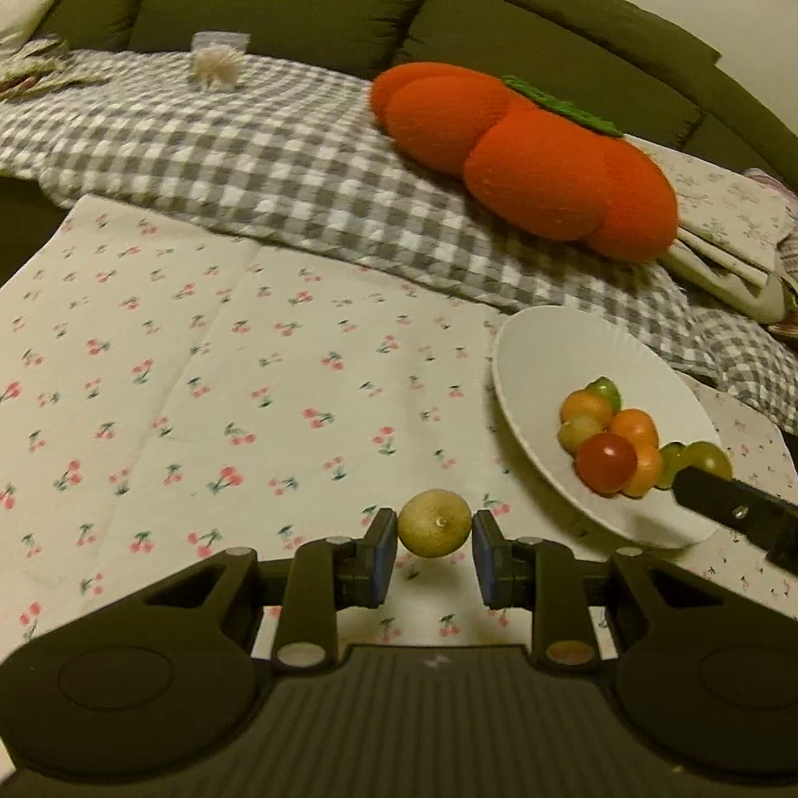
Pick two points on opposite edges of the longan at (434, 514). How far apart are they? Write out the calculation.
Real size ≈ 2.5 cm
Endpoints: (434, 488), (434, 558)
Size in pixels = 558 - 488 = 70 px
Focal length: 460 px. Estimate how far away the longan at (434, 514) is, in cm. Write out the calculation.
Distance from the camera = focal length × real size / size in pixels = 460 × 2.5 / 70 = 16.4 cm
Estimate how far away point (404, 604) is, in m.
0.21
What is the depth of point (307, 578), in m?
0.09
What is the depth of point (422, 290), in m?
0.37
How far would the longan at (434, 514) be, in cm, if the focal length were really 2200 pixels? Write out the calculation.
Distance from the camera = focal length × real size / size in pixels = 2200 × 2.5 / 70 = 78.6 cm
